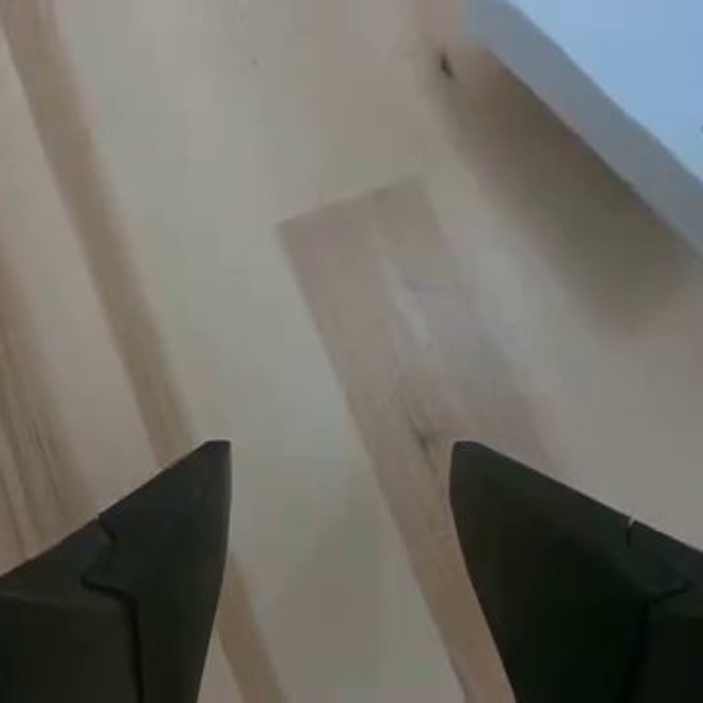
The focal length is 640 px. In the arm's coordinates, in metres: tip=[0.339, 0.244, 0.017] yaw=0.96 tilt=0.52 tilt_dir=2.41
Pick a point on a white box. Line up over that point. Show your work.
White box: at (692, 98)
Spot straight below the gripper: (320, 461)
Gap right in the image ≈ 0.068 m
Gap up in the image ≈ 0.070 m
Image right, in the arm's axes = (cos(yaw), sin(yaw)) = (cos(0.96), sin(0.96)) = (0.574, 0.819)
Image up, in the arm's axes = (-sin(yaw), cos(yaw)) = (-0.819, 0.574)
Move = gap right × image right + gap up × image up = 0.068 × (0.574, 0.819) + 0.070 × (-0.819, 0.574) = (-0.018, 0.096) m
Goal = tip + move = (0.339, 0.244) + (-0.018, 0.096) = (0.321, 0.340) m
Distance to move = √((-0.018)² + 0.096²) = 0.098 m
Lined up to begin with (within 0.02 m)? 0.098 ≥ 0.02, so no
